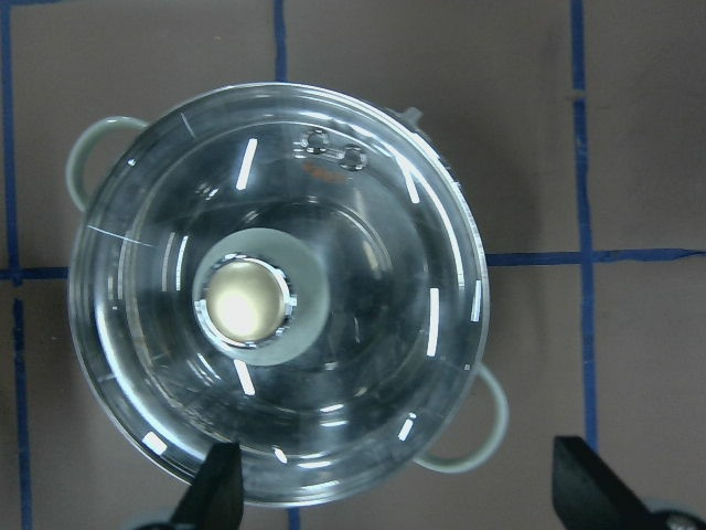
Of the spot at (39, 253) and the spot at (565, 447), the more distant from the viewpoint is the spot at (39, 253).
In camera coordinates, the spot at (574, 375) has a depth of 0.415 meters.
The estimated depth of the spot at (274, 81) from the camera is 0.430 meters.
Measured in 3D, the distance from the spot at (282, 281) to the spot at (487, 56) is 0.290 meters.
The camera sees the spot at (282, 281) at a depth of 0.233 meters.
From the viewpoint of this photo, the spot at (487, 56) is 0.416 meters away.
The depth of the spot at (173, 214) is 0.327 meters.
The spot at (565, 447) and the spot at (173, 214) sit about 0.268 meters from each other.
